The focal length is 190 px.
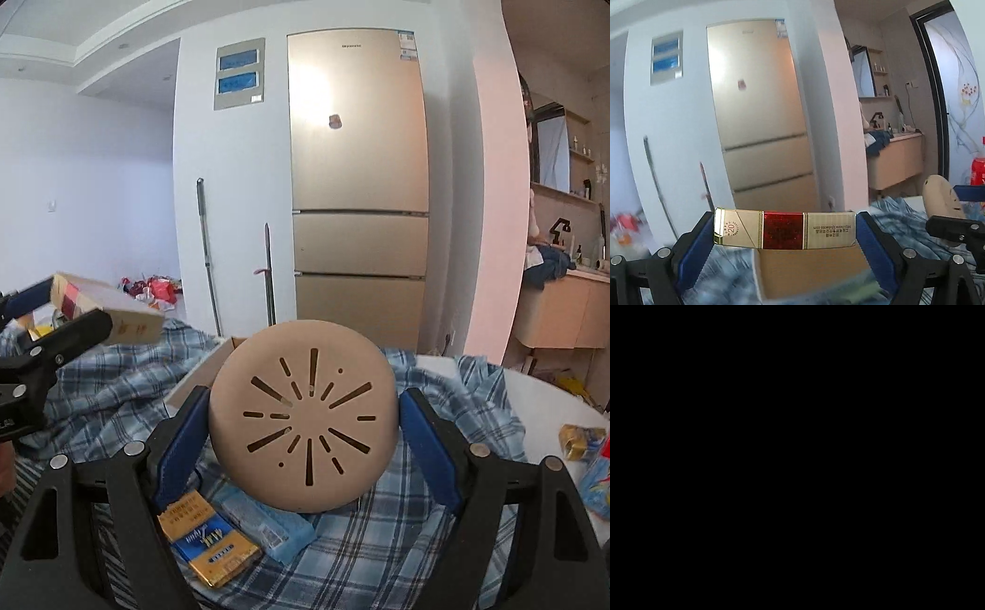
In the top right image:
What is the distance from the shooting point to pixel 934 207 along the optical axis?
13.0 centimetres

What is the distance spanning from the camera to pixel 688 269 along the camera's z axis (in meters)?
0.06

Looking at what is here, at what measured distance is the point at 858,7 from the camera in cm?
161.7

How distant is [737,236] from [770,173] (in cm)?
102.6

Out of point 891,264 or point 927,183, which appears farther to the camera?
point 927,183

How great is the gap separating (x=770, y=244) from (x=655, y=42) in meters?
2.02

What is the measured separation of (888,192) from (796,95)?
165.2 cm

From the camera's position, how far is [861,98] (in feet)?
6.10

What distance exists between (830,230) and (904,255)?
48mm

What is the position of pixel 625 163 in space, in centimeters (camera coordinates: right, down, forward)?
(-305.2, 15.0, 233.7)

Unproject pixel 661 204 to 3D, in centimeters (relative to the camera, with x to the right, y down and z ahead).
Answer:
(-119.3, 44.5, 131.3)

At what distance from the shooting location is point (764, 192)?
1.11 meters

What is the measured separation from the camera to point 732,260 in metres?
0.38

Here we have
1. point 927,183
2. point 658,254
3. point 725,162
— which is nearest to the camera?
point 658,254

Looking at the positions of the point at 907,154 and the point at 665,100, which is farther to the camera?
the point at 907,154

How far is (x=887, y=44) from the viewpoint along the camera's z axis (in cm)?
193.2

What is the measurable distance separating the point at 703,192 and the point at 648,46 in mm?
1504

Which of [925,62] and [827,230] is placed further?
[925,62]

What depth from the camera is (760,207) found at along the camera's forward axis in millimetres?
1104

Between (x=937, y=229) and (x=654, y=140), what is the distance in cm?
177.2

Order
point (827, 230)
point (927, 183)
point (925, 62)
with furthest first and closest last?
point (925, 62), point (927, 183), point (827, 230)

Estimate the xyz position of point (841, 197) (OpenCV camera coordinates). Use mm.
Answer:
(345, 346, 1429)

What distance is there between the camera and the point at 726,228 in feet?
0.32
